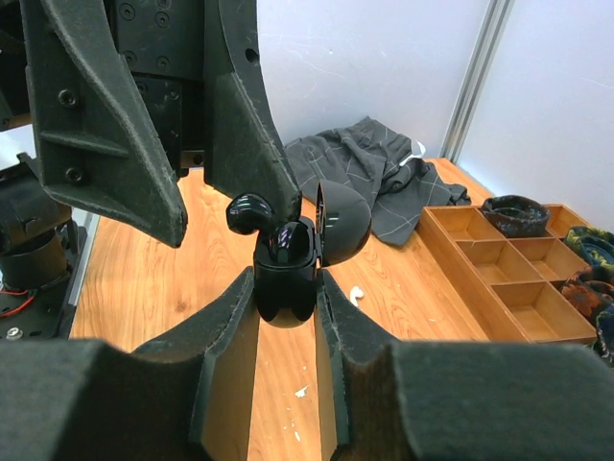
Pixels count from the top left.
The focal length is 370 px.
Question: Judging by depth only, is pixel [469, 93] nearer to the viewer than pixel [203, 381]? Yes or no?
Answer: No

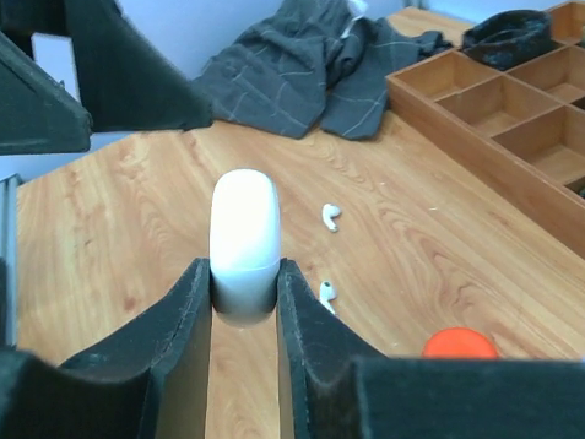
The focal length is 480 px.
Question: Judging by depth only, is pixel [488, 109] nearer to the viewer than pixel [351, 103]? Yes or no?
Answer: Yes

